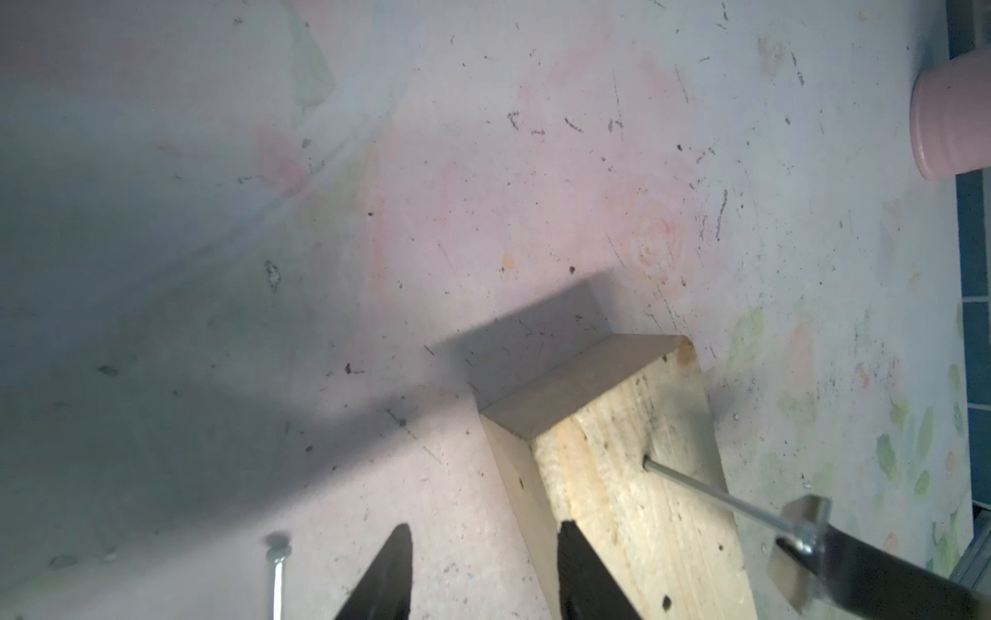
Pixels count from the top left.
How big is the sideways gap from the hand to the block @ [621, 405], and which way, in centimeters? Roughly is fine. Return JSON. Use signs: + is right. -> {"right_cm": 5}
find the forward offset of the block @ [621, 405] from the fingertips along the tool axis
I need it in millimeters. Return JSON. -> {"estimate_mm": 33}
